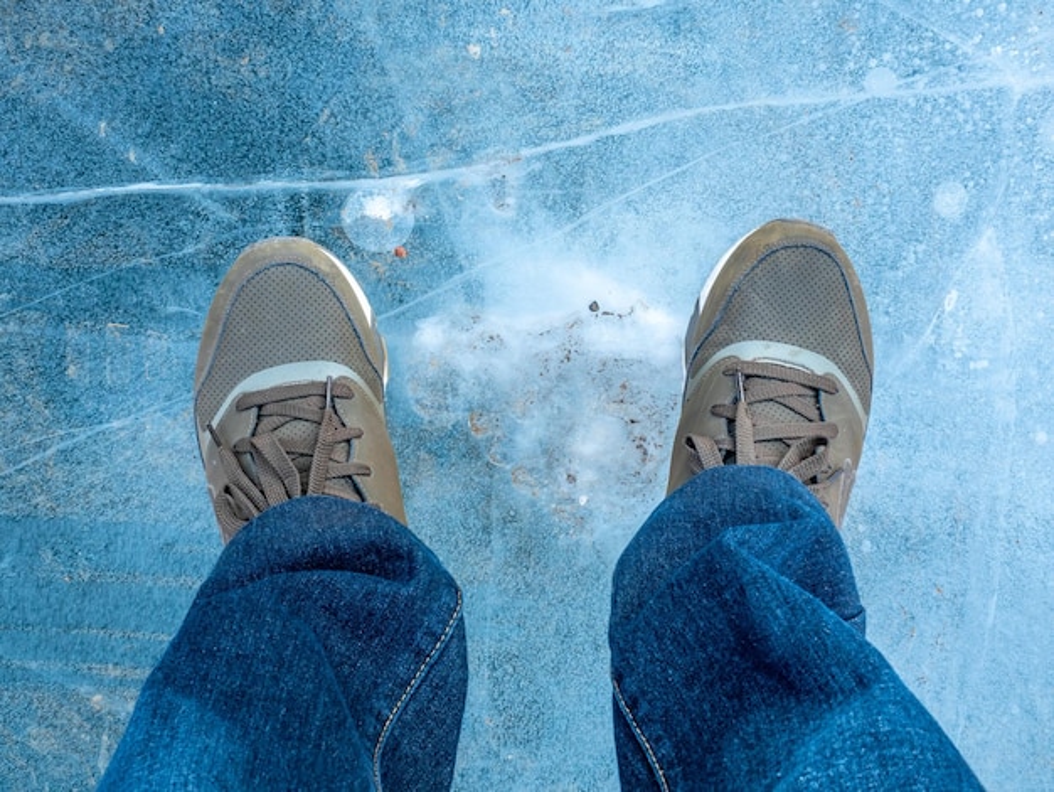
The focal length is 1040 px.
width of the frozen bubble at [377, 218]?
Probably around 45 mm.

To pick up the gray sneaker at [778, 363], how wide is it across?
Maybe 110 mm.

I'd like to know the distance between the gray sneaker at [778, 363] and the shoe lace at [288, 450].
~301 mm

